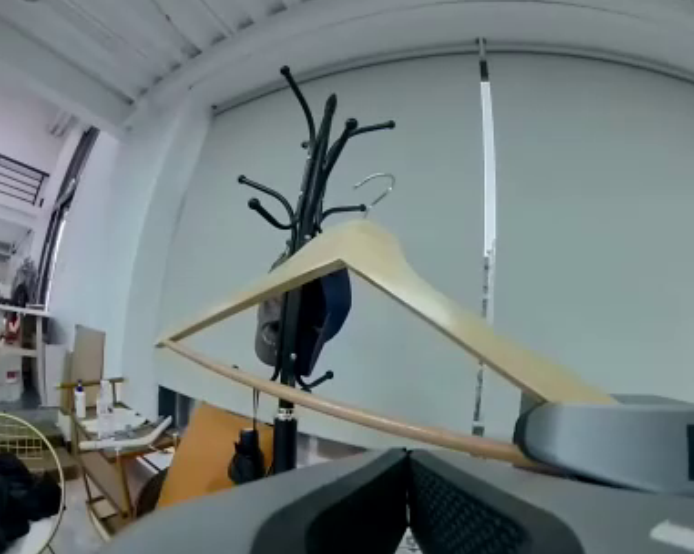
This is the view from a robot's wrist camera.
What depth does the camera see point (341,101) at? Measure in mm. Tell me briefly. Answer: It's roughly 1348mm from the lens.
Of point (239,254) and point (501,99), is the latter farther from the camera? True or false? Answer: false
Tell me how far into the scene point (314,281) sits, measured from the camera. Measure in mm. Tell me briefly. Answer: Approximately 574mm.
What's the straight distance from point (501,99) over to point (341,101)? Measure in mm. Tell me briefly. Answer: 777mm or so.
What's the distance from my viewpoint to point (246,88)? Measure in mm. Tell me briefly. Answer: About 1688mm.
How far back from the lens is point (651,334)? Measure in mm. Tell me briefly. Answer: 555mm.
What's the depth of point (487,256) in this frame? Measure in mm. Tell me briefly. Answer: 864mm from the camera.
What's the length of the vector from point (651,334) to point (246,88)? Measure in mm. Tell me briefly. Answer: 2469mm or so.
